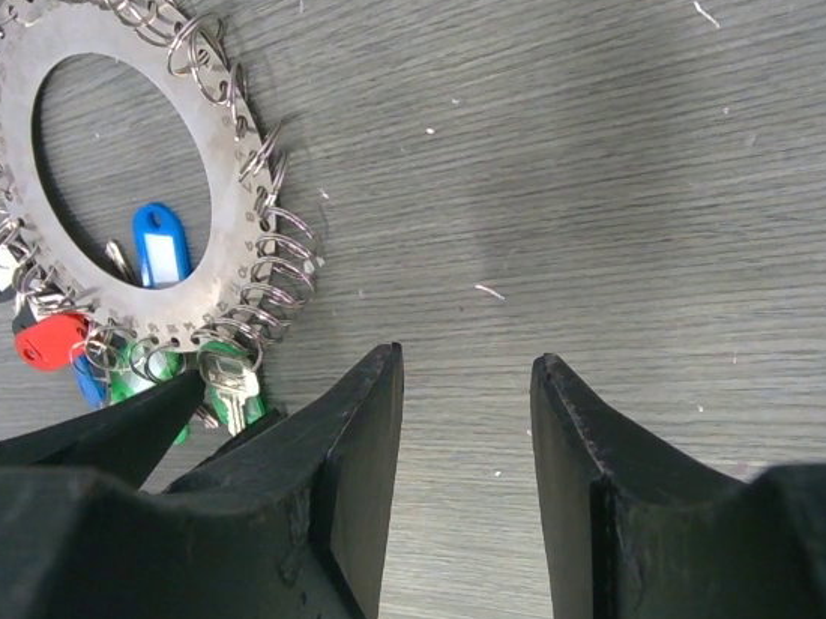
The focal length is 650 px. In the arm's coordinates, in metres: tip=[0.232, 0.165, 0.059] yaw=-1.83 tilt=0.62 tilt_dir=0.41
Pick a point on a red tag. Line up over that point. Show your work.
Red tag: at (48, 343)
Where the gripper would land: (534, 288)
Offset right in the picture: about -0.221 m
Offset up in the picture: about -0.060 m
Picture right, in the arm's axes = (cos(yaw), sin(yaw)) = (cos(-1.83), sin(-1.83)) = (-0.256, -0.967)
Picture up, in the arm's axes = (-sin(yaw), cos(yaw)) = (0.967, -0.256)
Move = offset right * picture right + offset up * picture up = -0.221 * (-0.256, -0.967) + (-0.060) * (0.967, -0.256) = (-0.001, 0.229) m
Goal = tip + move = (0.232, 0.165) + (-0.001, 0.229) = (0.231, 0.394) m
Length of the move = sqrt((-0.001)^2 + 0.229^2) = 0.229 m
Lined up before the move (within 0.02 m)? 0.229 >= 0.02, so no
